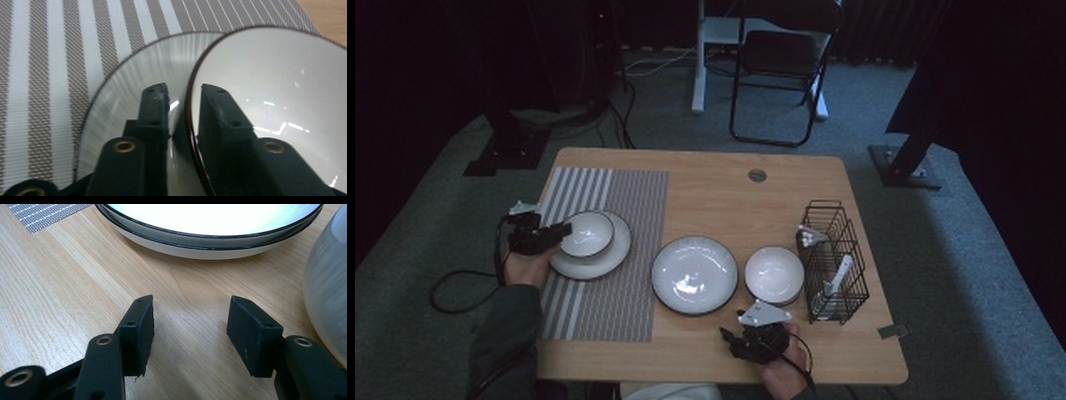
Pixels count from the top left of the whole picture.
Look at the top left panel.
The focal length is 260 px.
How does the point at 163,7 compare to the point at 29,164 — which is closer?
the point at 29,164

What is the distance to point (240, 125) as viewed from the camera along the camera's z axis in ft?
0.25

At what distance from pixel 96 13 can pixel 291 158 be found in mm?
178

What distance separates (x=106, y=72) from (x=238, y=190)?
4.85 inches

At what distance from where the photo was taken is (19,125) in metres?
0.14

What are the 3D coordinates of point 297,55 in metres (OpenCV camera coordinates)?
(0.056, -0.019, 0.121)

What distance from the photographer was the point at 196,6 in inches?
9.31

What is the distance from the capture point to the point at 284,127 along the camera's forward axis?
0.17m

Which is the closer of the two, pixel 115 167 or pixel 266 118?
pixel 115 167

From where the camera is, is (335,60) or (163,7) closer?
(335,60)

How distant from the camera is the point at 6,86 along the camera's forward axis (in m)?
0.15

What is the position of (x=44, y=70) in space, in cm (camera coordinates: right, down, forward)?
(-8.2, -1.8, 16.0)

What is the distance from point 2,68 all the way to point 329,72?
0.18m

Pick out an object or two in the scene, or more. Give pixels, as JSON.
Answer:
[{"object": "small bowl", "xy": [300, 92]}, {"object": "plate", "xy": [127, 92]}]

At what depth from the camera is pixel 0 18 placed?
0.17 m

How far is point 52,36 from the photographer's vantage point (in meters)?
0.17

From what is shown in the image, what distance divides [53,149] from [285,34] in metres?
0.13

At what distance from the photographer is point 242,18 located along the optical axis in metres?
0.25
